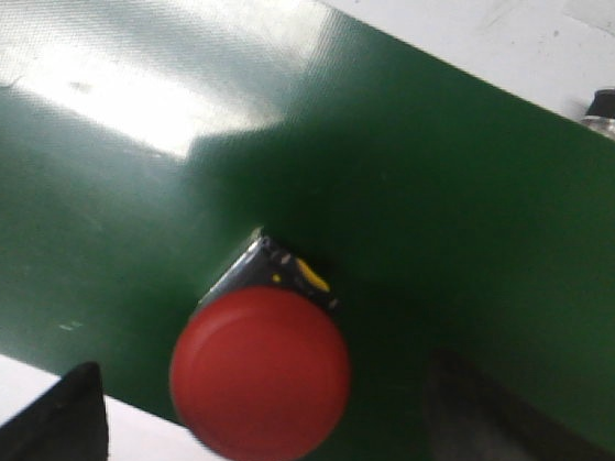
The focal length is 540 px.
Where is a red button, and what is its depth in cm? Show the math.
Position in the image: (260, 365)
Opposite edges: (171, 375), (349, 375)
Apparent size = 349 - 171 = 178 px
Actual size ≈ 4.0 cm
Depth = focal length · actual size / apparent size = 540 · 4.0 / 178 = 12.1 cm
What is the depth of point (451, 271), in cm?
18.3
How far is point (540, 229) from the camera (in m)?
0.181
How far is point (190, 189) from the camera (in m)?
0.177
